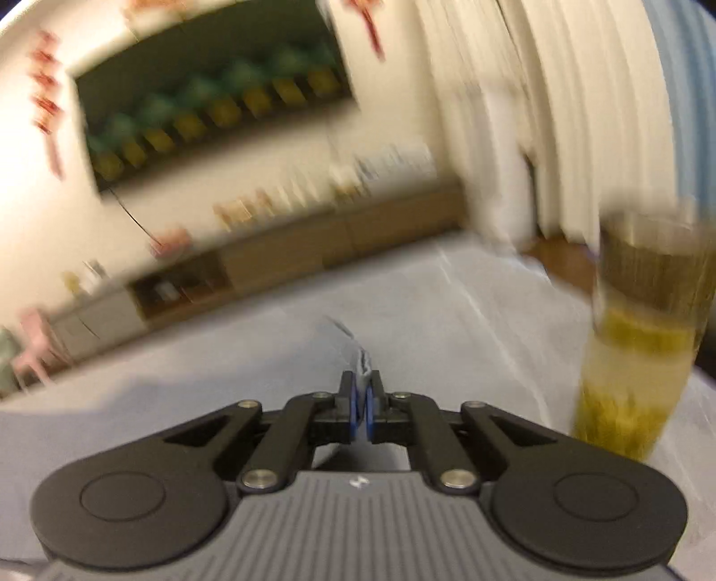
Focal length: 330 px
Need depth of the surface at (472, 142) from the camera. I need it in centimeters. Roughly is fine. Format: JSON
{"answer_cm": 151}
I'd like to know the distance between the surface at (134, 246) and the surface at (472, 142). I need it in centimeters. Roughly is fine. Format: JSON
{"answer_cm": 196}
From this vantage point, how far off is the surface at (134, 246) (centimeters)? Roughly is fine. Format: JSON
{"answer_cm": 163}
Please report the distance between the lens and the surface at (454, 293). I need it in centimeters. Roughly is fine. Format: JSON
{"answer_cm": 47}
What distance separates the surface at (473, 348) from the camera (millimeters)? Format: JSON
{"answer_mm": 353}
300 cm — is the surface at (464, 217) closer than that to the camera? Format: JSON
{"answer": true}
